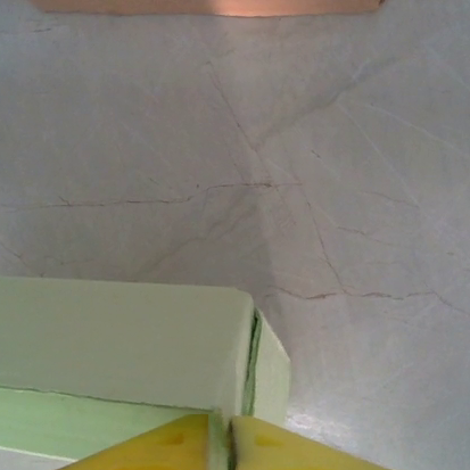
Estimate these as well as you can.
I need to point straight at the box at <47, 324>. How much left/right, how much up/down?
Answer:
Left by 4.4 cm and up by 0.9 cm.
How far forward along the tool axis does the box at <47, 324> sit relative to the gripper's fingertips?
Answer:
2.9 cm.
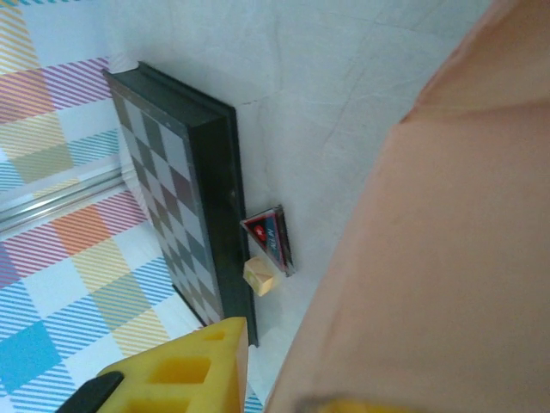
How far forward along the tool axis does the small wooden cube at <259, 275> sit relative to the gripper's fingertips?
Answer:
20.2 cm.
